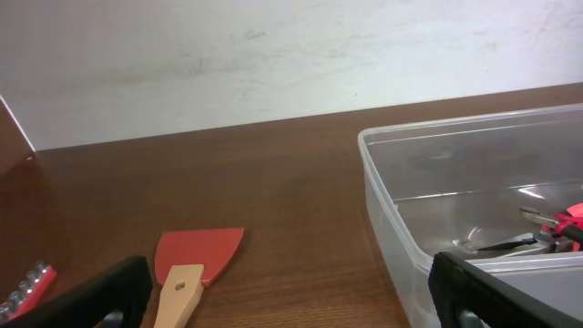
In the camera's view, which direction should the gripper travel to reach the scraper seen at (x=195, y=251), right or left?
=> left
Imagine arms parked at each side of the frame. Which arm, right or left, would need to stretch less to reach the scraper?
=> left
To get the screwed cream handle out of the picture by the longest sideways route, do I slide it left or right?
=> right
